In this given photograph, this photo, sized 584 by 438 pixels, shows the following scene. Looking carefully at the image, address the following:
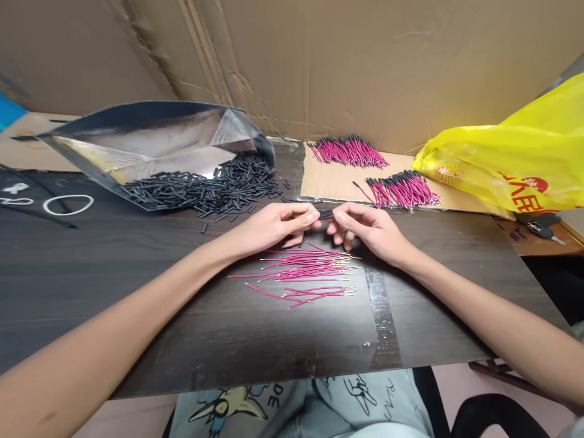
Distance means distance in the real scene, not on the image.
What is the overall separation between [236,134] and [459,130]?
15.44 inches

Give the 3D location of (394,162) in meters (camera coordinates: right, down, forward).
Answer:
(0.228, -0.171, 0.389)

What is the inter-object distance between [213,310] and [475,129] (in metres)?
0.508

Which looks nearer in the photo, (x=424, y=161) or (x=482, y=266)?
(x=482, y=266)

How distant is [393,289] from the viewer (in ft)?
0.758

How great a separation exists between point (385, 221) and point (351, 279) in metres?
0.112

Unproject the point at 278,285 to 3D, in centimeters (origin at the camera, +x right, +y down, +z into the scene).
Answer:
(-1.4, 10.7, 24.9)

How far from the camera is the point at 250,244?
0.223 meters

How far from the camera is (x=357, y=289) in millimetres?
235

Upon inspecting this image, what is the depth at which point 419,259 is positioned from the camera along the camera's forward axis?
19.7 centimetres

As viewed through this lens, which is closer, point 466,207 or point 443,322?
point 443,322

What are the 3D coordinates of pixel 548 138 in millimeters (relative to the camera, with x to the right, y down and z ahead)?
(285, -122, 147)

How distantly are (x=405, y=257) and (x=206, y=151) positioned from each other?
1.228 ft

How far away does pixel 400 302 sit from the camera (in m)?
0.219

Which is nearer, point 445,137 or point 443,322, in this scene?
point 443,322

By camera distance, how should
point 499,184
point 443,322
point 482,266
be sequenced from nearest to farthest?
point 443,322 < point 482,266 < point 499,184

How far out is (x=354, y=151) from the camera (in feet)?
1.259

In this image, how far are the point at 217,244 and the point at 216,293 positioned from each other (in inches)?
3.25

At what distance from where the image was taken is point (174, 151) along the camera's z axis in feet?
1.136

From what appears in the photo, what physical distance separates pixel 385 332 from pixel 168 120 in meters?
0.449

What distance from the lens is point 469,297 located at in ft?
0.551

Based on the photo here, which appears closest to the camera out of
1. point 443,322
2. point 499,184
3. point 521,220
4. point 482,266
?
point 443,322

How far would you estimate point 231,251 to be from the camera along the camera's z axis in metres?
0.222
